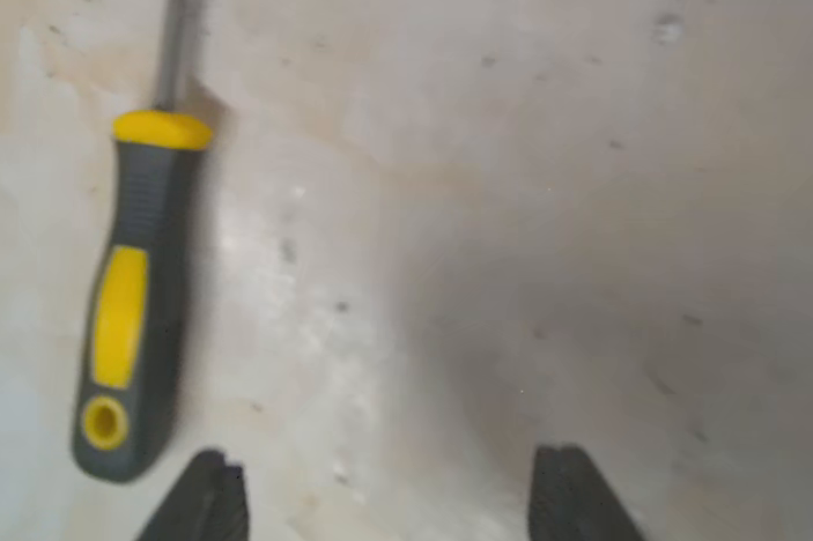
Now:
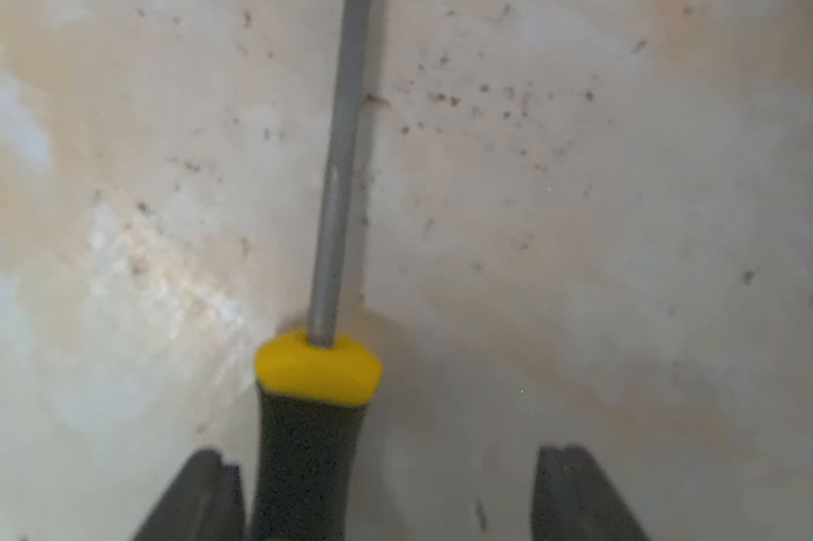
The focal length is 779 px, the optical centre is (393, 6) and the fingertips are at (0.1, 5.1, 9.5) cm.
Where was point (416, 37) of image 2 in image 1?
out of view
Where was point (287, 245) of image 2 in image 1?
[149, 50]
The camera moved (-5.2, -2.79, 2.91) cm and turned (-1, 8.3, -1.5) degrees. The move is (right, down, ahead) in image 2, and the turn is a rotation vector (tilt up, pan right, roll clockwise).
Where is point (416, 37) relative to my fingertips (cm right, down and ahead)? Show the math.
Same point in image 1: out of view, so can't triangulate
Depth ≈ 11.2 cm
Right of the camera = (x − centre x) × depth ÷ focal length = (416 − 393) × 11.2 ÷ 779 = 0.3 cm
Down from the camera = (y − centre y) × depth ÷ focal length = (37 − 6) × 11.2 ÷ 779 = 0.4 cm
From the fingertips = (right, down, depth) − fingertips = (0.3, 0.4, 11.2) − (0.1, 5.1, 9.5) = (0.2, -4.7, 1.7) cm
Between the fingers? no
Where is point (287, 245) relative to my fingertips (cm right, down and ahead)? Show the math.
Same point in image 1: (149, 50)
Lens distortion: small
With the camera's turn undone = (149, 50) rotated by (1, -8.3, 1.5) degrees = (18, 30)
Disparity in x = 18 − 287 = -269 px
Pixels from centre = 18 − 393 = -375 px
Depth = (focal length × move right − pixels from centre × move ahead) ÷ disparity = (779 × (-5.2) − (-375) × 2.91) ÷ (-269) = (-4050.8 − (-1091.25)) ÷ (-269) = -2959.55 ÷ (-269) = 11.0 cm
Right of the camera ≈ -1.5 cm
Down from the camera ≈ 3.1 cm
From the fingertips = (right, down, depth) − fingertips = (-1.5, 3.1, 11.0) − (0.1, 5.1, 9.5) = (-1.6, -2.0, 1.5) cm
Between the fingers? no
